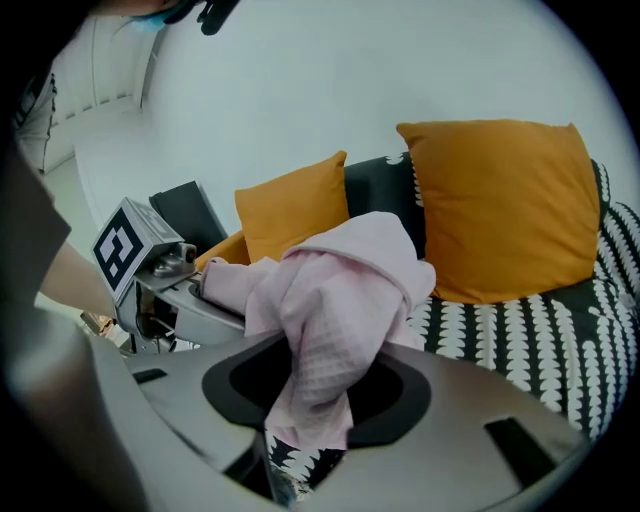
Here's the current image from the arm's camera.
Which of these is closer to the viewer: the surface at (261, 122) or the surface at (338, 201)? The surface at (338, 201)
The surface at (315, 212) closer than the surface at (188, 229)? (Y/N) Y
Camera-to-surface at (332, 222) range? Approx. 37.5 cm
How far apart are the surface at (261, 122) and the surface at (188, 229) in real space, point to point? Approx. 105.9 cm
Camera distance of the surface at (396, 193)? Approx. 35.5 cm
